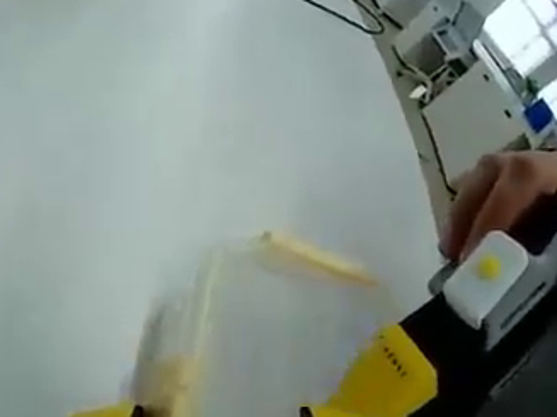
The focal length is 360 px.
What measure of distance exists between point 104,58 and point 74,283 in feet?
0.603

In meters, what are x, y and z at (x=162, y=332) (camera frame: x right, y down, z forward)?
(-0.061, 0.066, 0.176)

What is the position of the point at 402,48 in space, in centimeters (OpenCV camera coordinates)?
(125.0, -156.0, 312.8)

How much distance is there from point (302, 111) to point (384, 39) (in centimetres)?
358.5

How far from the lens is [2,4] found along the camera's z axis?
21.5 cm

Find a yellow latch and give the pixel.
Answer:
(167, 400)

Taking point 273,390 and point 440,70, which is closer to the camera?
point 273,390

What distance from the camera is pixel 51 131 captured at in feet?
0.630

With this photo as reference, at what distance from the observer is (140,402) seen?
0.151 meters

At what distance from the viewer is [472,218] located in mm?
139

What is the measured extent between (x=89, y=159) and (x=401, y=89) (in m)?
3.084

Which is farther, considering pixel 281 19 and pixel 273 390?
pixel 281 19

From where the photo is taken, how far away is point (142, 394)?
0.504 feet

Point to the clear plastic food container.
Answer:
(254, 383)

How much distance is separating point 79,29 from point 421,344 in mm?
324

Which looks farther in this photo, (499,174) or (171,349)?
(171,349)

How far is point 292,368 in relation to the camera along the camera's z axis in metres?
0.209

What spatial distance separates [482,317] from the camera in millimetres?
99

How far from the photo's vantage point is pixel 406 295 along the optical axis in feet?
1.007
